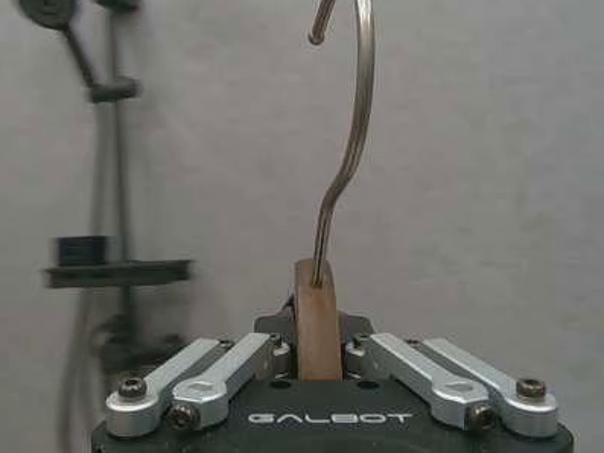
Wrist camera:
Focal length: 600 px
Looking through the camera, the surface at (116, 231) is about 1.23 metres away.
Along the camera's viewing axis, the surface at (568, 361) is 0.99 metres out.
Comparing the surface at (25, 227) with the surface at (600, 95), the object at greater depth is the surface at (25, 227).
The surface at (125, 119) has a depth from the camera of 1.23 metres.
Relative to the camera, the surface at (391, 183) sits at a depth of 1.06 metres.
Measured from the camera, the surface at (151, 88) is 1.20 metres away.
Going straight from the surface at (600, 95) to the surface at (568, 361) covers 0.43 metres.
